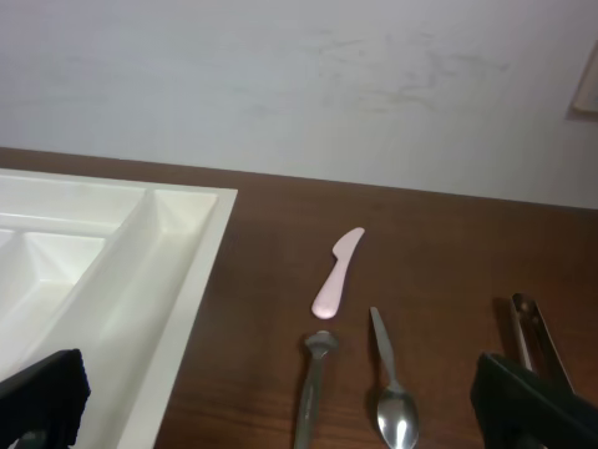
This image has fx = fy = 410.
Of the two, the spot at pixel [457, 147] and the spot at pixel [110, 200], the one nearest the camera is the spot at pixel [110, 200].
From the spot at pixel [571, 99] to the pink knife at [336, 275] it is 16.0 inches.
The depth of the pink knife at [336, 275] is 16.2 inches.
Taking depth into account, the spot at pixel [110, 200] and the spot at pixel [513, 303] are 17.0 inches apart.
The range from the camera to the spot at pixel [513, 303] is 15.5 inches.
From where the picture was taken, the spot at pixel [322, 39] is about 21.1 inches away.
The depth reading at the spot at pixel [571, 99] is 21.5 inches.
